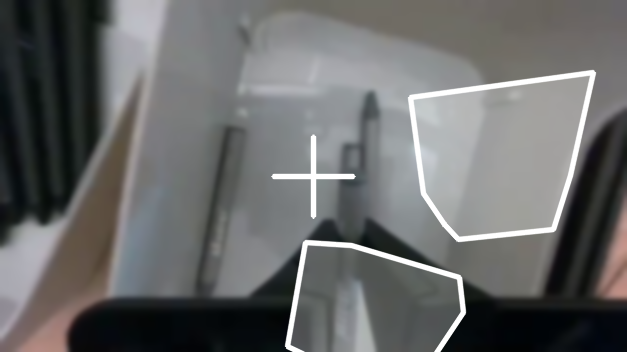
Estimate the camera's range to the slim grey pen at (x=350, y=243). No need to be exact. about 97 millimeters
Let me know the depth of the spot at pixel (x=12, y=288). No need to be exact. about 147 millimeters
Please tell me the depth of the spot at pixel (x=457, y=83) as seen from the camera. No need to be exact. about 160 millimeters
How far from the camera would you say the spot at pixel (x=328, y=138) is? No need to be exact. about 156 millimeters
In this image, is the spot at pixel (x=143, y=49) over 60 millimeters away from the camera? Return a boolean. true
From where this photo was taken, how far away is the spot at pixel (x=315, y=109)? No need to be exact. about 154 millimeters
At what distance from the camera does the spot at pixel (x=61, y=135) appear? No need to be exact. about 135 millimeters
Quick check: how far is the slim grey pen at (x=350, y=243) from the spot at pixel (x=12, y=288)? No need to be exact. about 163 millimeters
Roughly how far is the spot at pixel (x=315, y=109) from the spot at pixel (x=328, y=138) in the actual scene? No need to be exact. about 16 millimeters
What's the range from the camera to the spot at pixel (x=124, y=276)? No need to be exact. about 77 millimeters
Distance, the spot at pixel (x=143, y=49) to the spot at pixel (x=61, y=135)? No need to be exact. about 51 millimeters
